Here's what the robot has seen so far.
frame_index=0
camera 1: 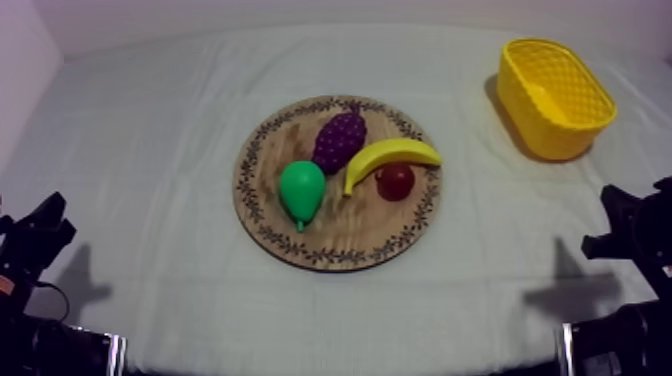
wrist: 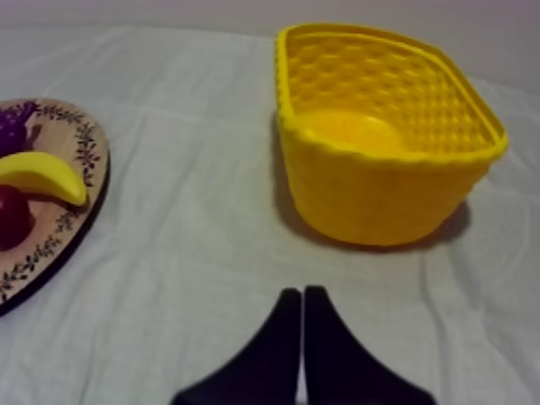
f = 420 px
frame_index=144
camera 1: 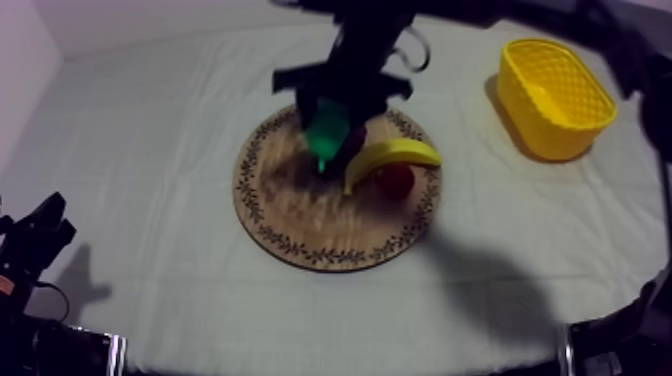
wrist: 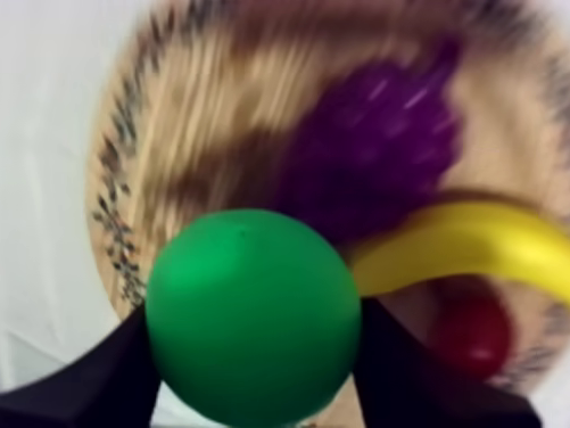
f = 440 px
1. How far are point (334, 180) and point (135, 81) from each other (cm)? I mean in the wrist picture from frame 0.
33.8
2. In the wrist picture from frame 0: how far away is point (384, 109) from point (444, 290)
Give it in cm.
23.1
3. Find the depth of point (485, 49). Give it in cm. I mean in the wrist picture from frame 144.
19.0
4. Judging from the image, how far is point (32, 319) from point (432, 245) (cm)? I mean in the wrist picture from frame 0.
33.4
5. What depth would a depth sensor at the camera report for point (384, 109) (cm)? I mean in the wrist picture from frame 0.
46.0
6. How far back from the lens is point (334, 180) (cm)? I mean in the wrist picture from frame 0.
27.6
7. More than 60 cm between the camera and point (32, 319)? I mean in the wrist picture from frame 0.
No
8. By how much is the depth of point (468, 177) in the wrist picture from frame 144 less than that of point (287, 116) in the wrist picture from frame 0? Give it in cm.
6.2
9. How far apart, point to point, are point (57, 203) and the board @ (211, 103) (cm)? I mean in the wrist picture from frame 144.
14.0
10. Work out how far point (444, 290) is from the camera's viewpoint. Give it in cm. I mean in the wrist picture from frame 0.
31.5
